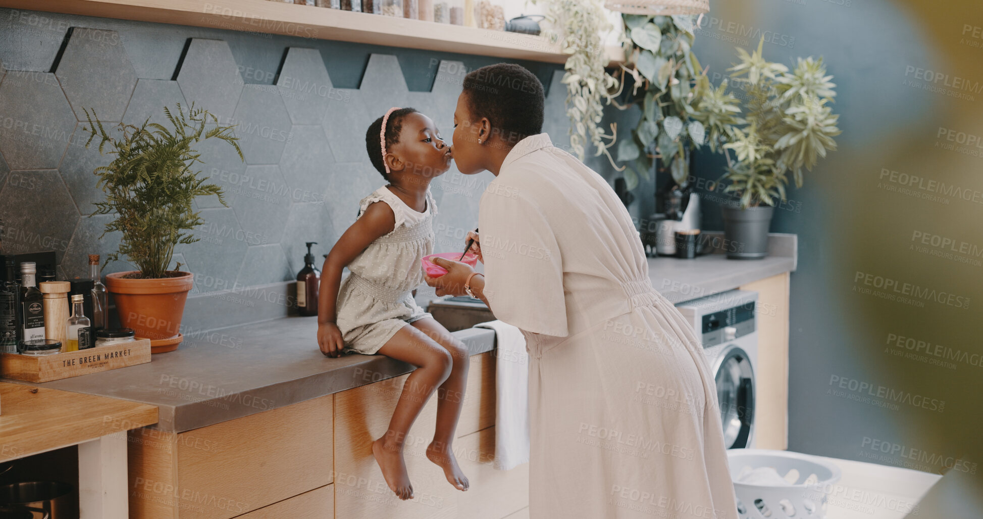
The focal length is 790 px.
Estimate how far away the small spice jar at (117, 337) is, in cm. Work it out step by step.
Edges: (96, 338), (134, 333)
Actual size ≈ 8.2 cm
Size in pixels = sqrt((134 - 96)^2 + (338 - 333)^2) = 38 px
Distance = focal length * actual size / size in pixels = 790 * 8.2 / 38 = 170.5 cm
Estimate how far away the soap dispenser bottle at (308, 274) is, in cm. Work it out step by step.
Edges: (310, 241), (305, 316)
Actual size ≈ 21.6 cm
Size in pixels = sqrt((310 - 305)^2 + (316 - 241)^2) = 75 px
Distance = focal length * actual size / size in pixels = 790 * 21.6 / 75 = 227.5 cm
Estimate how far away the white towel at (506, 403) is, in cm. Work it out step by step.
Edges: (497, 319), (520, 465)
Actual size ≈ 38.1 cm
Size in pixels = sqrt((520 - 497)^2 + (465 - 319)^2) = 148 px
Distance = focal length * actual size / size in pixels = 790 * 38.1 / 148 = 203.4 cm
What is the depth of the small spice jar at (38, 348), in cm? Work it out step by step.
Edges: (20, 347), (61, 347)
Actual size ≈ 8.1 cm
Size in pixels = 61 - 20 = 41 px
Distance = focal length * actual size / size in pixels = 790 * 8.1 / 41 = 156.1 cm
